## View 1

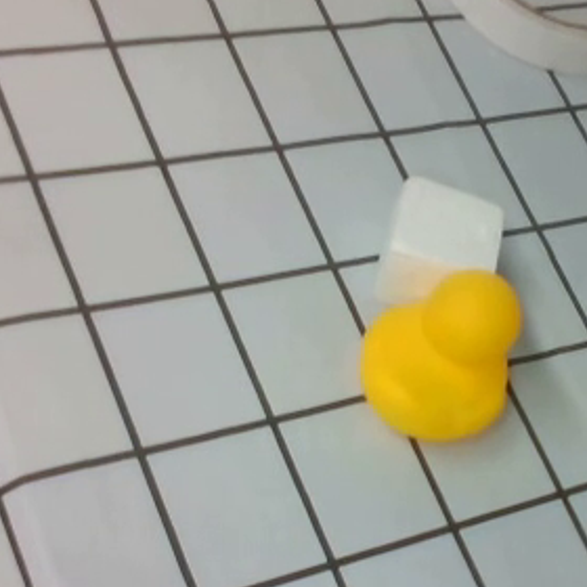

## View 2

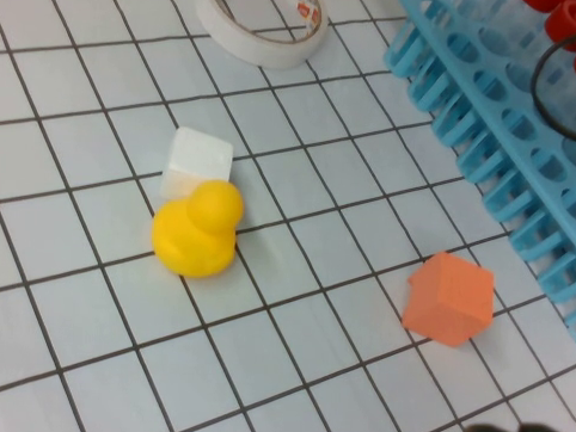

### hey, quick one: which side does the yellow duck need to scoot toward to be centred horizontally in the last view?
Right

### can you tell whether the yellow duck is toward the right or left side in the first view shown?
Right

